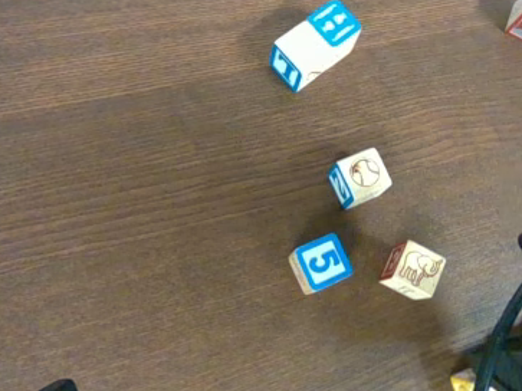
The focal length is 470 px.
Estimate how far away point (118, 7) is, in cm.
34.2
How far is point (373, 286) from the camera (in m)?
0.339
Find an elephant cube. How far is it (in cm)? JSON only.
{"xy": [416, 265], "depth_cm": 31.5}
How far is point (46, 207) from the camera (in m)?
0.306
